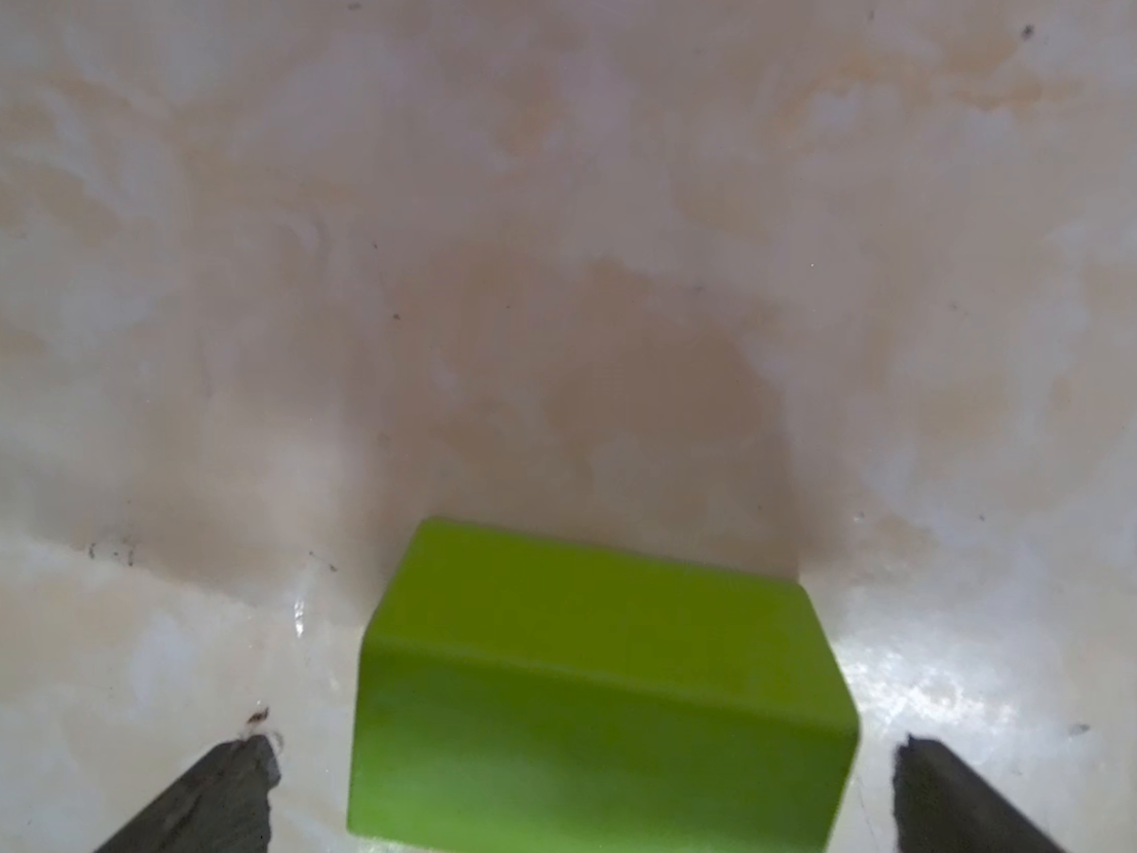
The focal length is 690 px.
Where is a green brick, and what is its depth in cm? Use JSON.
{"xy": [604, 708], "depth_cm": 8.1}
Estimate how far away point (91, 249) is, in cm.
9.6
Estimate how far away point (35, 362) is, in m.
0.101
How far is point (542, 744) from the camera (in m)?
0.082
